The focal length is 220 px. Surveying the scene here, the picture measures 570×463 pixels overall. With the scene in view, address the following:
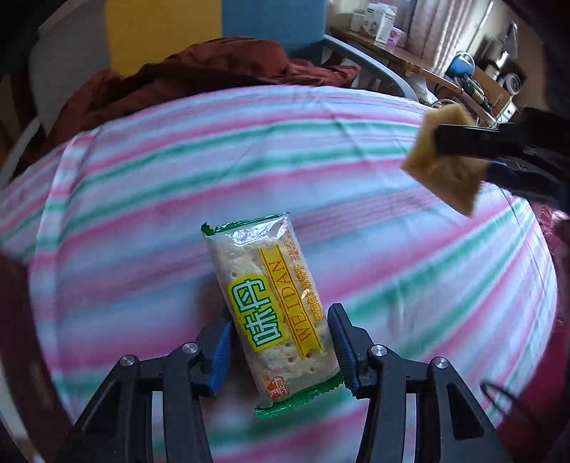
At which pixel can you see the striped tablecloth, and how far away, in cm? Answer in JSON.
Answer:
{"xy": [142, 199], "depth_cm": 14.9}

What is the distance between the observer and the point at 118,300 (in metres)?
0.12

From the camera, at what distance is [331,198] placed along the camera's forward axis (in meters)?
0.17

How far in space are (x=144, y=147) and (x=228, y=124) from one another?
92 mm

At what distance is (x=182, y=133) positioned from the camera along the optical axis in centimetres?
18.5

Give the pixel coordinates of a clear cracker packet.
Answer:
(271, 298)

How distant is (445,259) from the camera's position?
16.5 cm

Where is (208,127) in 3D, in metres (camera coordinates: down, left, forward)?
(-0.126, 0.078, 0.192)

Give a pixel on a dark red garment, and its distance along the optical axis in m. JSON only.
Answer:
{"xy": [198, 75], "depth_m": 0.252}

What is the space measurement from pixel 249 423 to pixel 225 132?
0.24 metres

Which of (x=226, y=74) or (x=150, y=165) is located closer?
(x=150, y=165)

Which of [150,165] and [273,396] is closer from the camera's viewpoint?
[273,396]

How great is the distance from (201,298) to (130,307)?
5.2 cm

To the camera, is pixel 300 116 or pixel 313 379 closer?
pixel 313 379

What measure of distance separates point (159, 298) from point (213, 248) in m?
0.06

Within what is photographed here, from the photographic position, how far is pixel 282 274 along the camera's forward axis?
0.10m

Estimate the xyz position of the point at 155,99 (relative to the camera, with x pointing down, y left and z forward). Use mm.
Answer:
(-246, 211, 251)

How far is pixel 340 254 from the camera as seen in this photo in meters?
0.15

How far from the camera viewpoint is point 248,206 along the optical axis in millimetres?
159

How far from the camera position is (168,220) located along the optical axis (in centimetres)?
14.5
